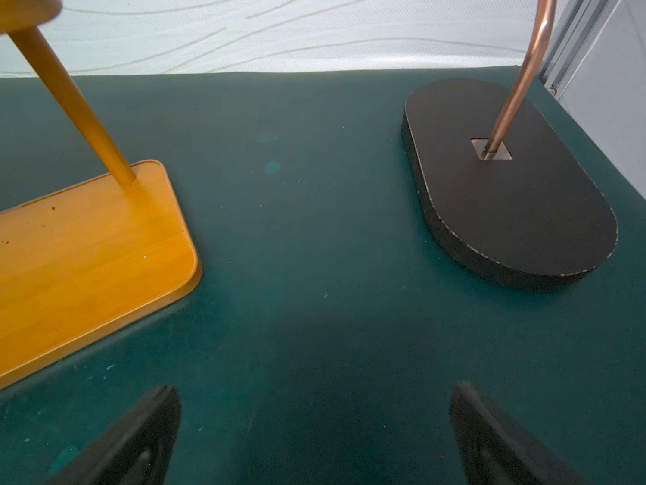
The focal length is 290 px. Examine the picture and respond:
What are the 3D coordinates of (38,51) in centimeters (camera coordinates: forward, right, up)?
(12.8, -13.6, 8.5)

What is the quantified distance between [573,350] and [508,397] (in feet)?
0.17

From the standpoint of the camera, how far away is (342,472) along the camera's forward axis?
0.460 feet

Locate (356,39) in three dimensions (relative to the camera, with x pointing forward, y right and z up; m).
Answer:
(0.363, 0.041, 0.236)

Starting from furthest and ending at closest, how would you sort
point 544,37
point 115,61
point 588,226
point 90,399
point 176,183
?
point 115,61
point 176,183
point 588,226
point 544,37
point 90,399

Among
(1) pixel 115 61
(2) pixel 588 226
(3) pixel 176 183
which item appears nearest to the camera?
(2) pixel 588 226

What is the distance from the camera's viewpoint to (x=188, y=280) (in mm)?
186

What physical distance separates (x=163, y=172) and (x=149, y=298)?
0.376ft

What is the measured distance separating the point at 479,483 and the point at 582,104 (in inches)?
16.79

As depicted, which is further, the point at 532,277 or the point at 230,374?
the point at 532,277

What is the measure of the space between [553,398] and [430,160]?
167 millimetres

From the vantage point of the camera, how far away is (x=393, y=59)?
1.246ft

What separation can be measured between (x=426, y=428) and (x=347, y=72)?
1.248 ft

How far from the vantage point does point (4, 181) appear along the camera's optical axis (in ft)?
0.81

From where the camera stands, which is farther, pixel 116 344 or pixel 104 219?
pixel 104 219

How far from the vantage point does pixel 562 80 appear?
37.8 centimetres

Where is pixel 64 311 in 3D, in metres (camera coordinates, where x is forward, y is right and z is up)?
(0.169, -0.162, -0.040)

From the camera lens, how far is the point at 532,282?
19.3 centimetres

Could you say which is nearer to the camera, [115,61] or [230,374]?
[230,374]

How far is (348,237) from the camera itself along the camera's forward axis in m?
0.22

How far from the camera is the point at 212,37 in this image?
0.36m

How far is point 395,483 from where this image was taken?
0.457 ft

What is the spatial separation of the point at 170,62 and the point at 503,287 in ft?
1.47
